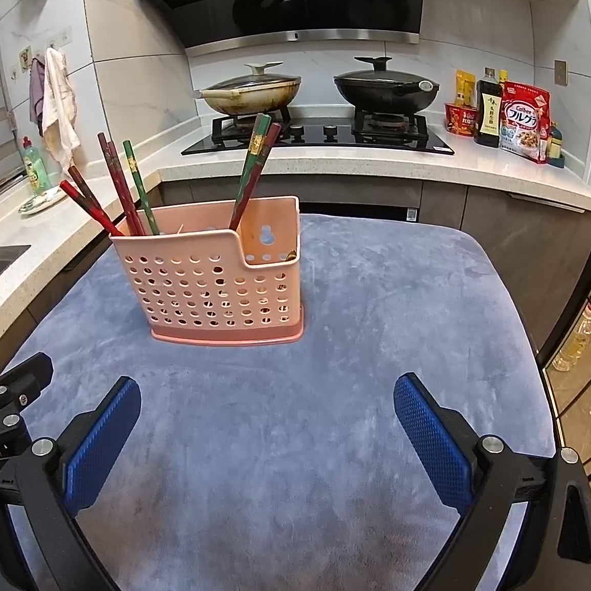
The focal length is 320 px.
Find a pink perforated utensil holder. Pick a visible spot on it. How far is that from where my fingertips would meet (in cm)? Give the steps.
Where the fingertips would meet: at (270, 379), depth ≈ 12.9 cm
Pink perforated utensil holder: at (208, 283), depth ≈ 30.1 cm
Ahead = object depth − fingertip depth = 30.1 − 12.9 = 17.2 cm
Right of the fingertips ≈ -5.9 cm
Down from the fingertips ≈ -4.4 cm
Total distance = √(ahead² + right² + down²) = √(17.2² + (-5.9)² + (-4.4)²) = 18.7 cm
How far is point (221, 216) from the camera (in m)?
0.320
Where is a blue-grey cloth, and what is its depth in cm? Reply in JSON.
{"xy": [267, 479], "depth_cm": 23.5}
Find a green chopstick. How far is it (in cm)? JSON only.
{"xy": [128, 147], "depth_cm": 29.3}
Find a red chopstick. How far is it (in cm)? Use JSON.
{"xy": [97, 214], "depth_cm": 26.0}
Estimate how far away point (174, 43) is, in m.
0.919
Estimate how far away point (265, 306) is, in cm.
32.0
